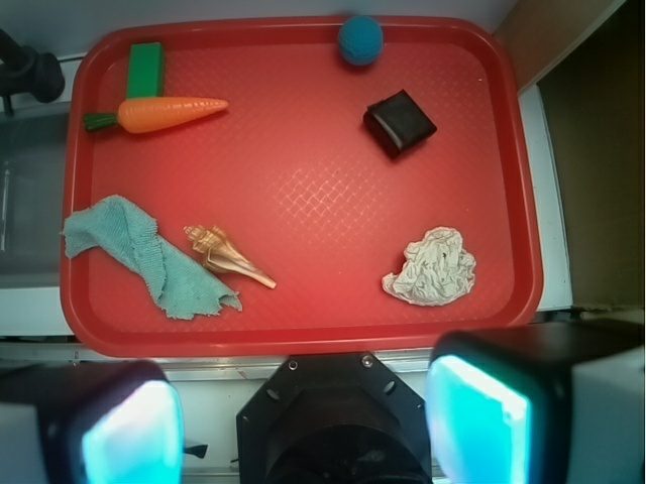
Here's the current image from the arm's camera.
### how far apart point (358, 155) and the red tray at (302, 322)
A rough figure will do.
Around 15 cm, point to point.

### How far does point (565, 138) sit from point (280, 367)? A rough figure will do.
~32 cm

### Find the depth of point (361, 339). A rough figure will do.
Roughly 27 cm.

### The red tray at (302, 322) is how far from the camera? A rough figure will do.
I'd say 28 cm.

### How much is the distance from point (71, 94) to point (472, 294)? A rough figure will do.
41 cm or so.

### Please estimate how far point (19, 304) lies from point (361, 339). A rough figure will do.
They're about 31 cm apart.

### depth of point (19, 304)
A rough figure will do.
Somewhere near 28 cm.

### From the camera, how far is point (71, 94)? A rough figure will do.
Around 30 cm.

